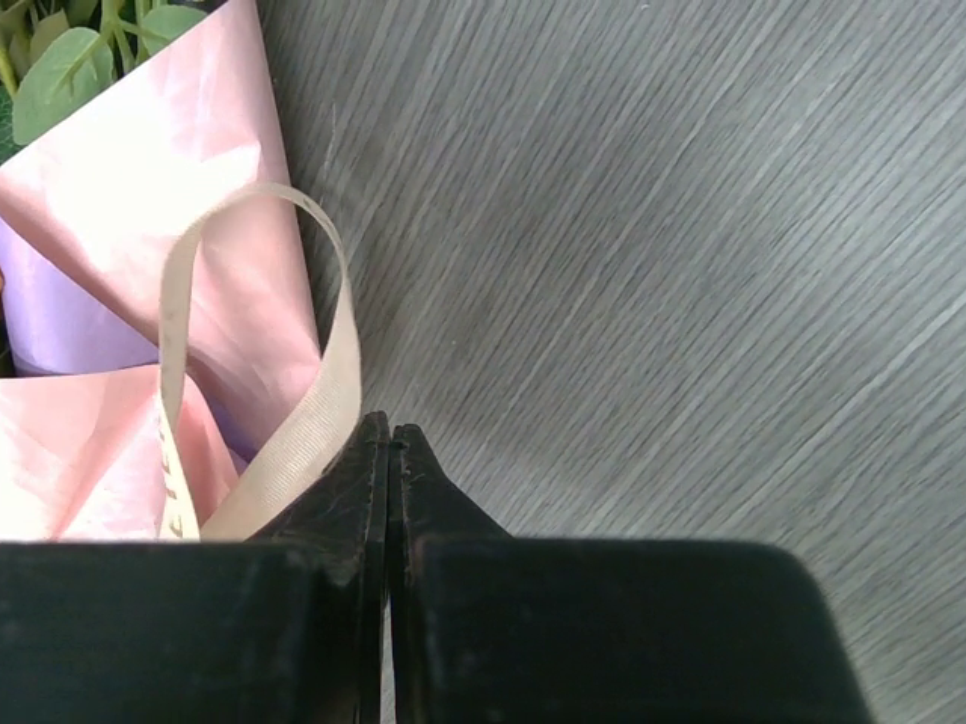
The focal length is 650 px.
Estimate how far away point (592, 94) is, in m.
0.160
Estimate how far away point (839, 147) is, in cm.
14.4
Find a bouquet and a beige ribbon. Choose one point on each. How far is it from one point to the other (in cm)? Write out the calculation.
Bouquet: at (11, 181), depth ≈ 15.1 cm
Beige ribbon: at (269, 481), depth ≈ 16.8 cm
Gap in the image plane ≈ 9.2 cm
Depth gap = 16.8 - 15.1 = 1.7 cm
Straight-line distance = √(gap in the image plane² + depth gap²) = √(9.2² + 1.7²) = 9.4 cm
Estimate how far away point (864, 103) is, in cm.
13.9
